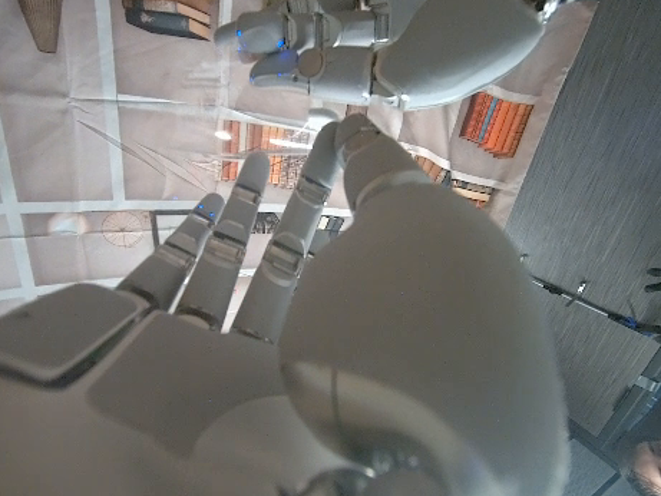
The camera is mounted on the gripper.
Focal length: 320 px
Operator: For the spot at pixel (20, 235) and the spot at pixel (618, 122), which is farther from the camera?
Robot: spot at pixel (618, 122)
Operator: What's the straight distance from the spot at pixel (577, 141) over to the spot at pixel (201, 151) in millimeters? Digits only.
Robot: 1863
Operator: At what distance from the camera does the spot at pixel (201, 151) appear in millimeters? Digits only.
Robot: 553
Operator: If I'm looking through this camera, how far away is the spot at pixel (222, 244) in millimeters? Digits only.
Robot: 131
